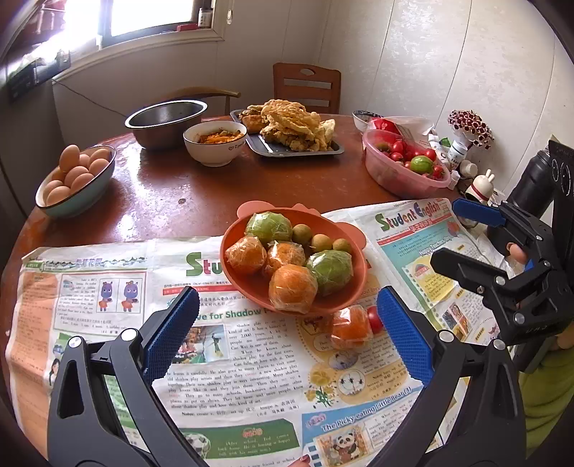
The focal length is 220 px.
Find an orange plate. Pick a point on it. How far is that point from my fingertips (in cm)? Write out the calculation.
Where the fingertips would meet: pixel (286, 287), depth ~ 13.1 cm
Orange plate: pixel (254, 286), depth ~ 21.0 cm
Forward = object depth - fingertip depth = 21.0 - 13.1 = 7.9 cm
Right of the fingertips ~ -3.1 cm
Down from the fingertips ~ 2.0 cm
Straight-line distance = sqrt(forward**2 + right**2 + down**2) = sqrt(7.9**2 + (-3.1)**2 + 2.0**2) = 8.7 cm
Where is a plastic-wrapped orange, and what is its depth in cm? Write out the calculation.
Position in the image: (293, 286)
Edge pixels: (269, 285), (316, 292)
Size in the image = sqrt((316 - 269)**2 + (292 - 285)**2) = 48 px
Actual size ~ 3.9 cm
Distance = focal length * actual size / size in the image = 220 * 3.9 / 48 = 17.9 cm
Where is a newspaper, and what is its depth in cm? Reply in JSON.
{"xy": [255, 388], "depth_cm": 15.4}
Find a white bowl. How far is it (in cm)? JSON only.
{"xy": [208, 155], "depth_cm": 33.0}
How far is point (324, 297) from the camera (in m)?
0.210
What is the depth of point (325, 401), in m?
0.152
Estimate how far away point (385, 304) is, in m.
0.103
